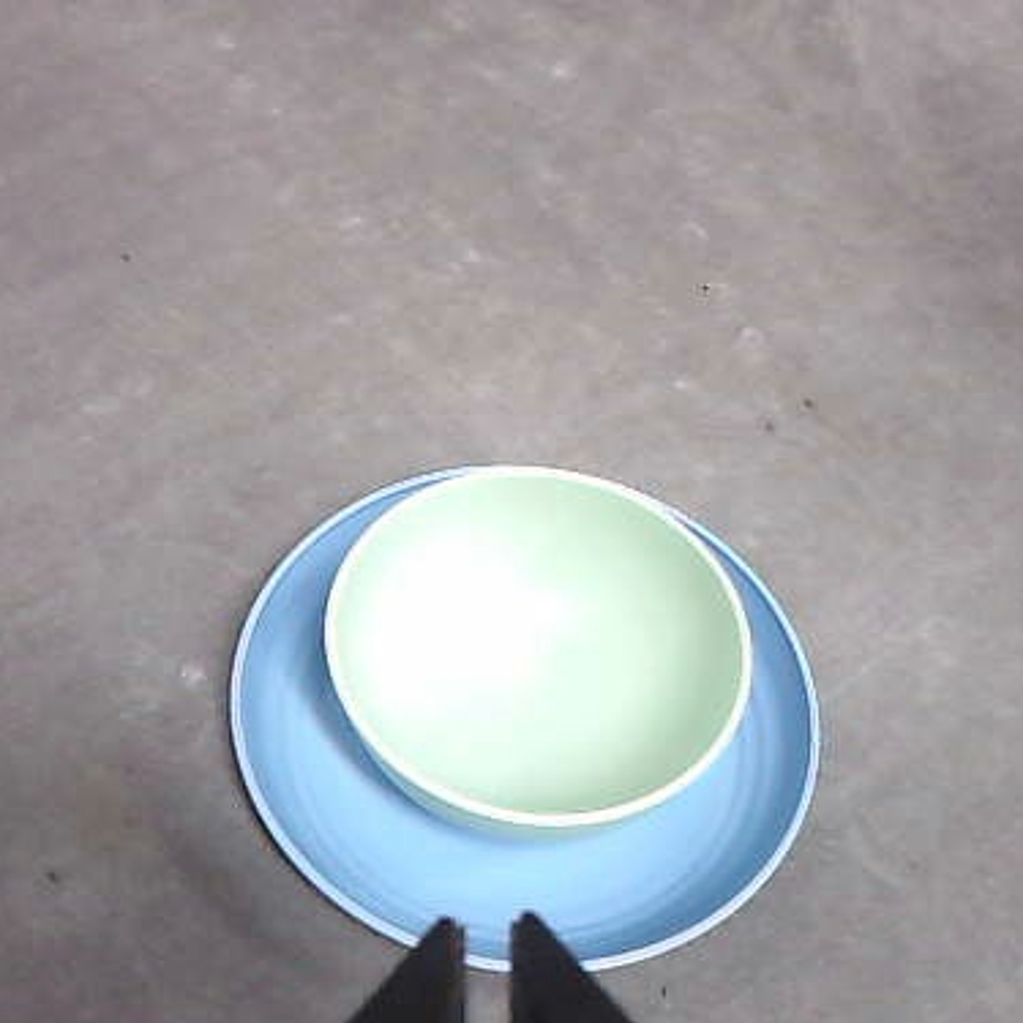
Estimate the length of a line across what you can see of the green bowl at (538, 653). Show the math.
True span ≈ 14.3 cm
Opposite edges: (325, 649), (748, 649)
Span in the image = 748 - 325 = 423 px
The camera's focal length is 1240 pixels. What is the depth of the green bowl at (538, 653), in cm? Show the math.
Depth = focal length × true span / span in the image = 1240 × 14.3 / 423 = 41.9 cm
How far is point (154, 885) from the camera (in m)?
0.40
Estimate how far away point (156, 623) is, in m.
0.46
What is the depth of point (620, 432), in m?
0.52
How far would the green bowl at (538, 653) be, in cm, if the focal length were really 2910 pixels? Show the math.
Depth = focal length × true span / span in the image = 2910 × 14.3 / 423 = 98.4 cm
